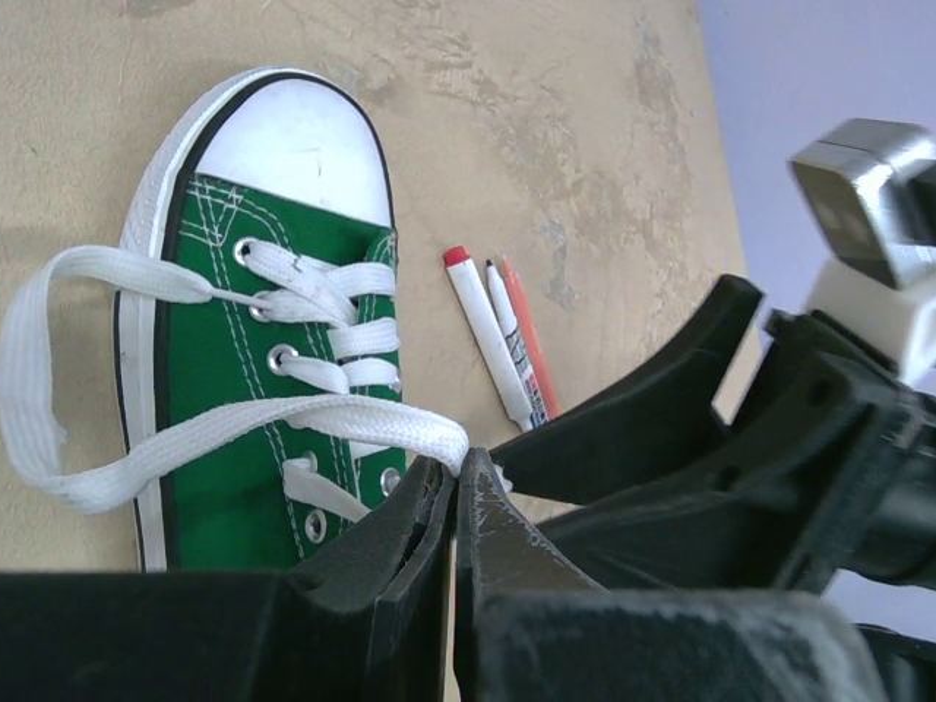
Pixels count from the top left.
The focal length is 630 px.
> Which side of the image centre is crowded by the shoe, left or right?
Left.
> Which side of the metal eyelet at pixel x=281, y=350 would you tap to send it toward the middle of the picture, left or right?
Left.
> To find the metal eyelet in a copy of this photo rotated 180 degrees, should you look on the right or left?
Right.
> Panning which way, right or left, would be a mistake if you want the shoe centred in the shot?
Right.
